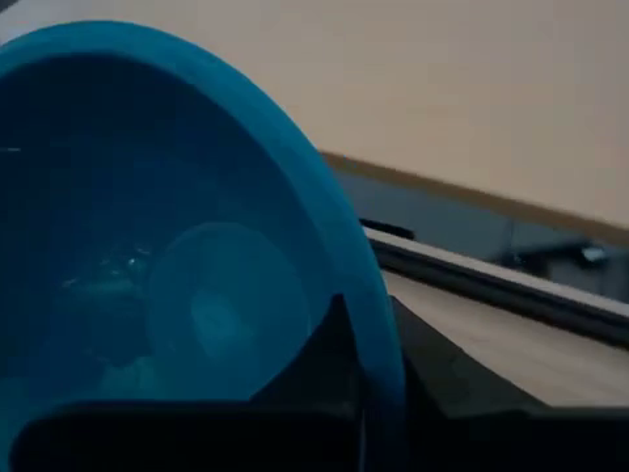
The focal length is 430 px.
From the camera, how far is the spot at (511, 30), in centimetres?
I'd estimate 51.3 cm.
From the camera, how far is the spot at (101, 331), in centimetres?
I'd estimate 14.6 cm.
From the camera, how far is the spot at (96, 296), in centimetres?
I'd estimate 14.6 cm.
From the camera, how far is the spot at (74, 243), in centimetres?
I'd estimate 14.2 cm.
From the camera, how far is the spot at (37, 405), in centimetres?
I'd estimate 14.2 cm.
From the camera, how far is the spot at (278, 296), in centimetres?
I'd estimate 12.9 cm.
